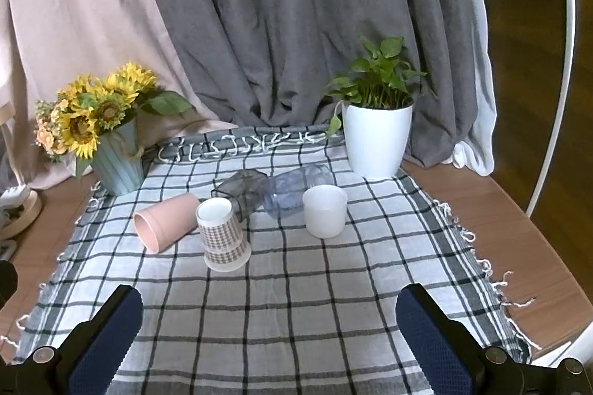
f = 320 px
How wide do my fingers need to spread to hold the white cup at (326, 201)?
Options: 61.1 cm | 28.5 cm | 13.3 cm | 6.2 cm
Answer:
6.2 cm
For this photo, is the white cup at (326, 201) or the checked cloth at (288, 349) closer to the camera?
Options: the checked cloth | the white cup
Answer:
the checked cloth
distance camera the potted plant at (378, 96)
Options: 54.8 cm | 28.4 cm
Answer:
54.8 cm
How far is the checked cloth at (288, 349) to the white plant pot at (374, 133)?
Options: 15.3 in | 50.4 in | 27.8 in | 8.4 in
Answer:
15.3 in
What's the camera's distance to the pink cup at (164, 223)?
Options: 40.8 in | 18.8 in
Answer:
18.8 in
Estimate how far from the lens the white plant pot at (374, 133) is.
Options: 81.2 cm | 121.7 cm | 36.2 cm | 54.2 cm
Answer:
54.2 cm
